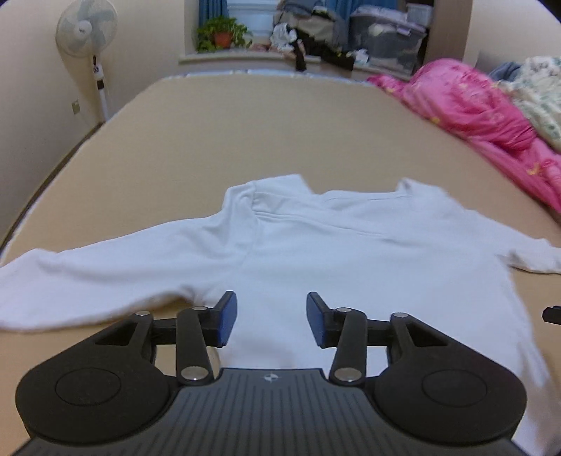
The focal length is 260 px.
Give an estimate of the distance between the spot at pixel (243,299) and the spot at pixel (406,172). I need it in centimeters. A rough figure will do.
Close to 43 centimeters.
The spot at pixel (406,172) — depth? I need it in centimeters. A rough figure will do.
48 centimeters, roughly.
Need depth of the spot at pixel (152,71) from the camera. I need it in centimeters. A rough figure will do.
Approximately 145 centimeters.
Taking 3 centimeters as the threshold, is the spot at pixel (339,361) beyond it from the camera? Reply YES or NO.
YES
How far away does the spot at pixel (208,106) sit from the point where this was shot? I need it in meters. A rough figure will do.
Roughly 0.68 meters.
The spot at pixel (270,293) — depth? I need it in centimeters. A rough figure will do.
About 24 centimeters.
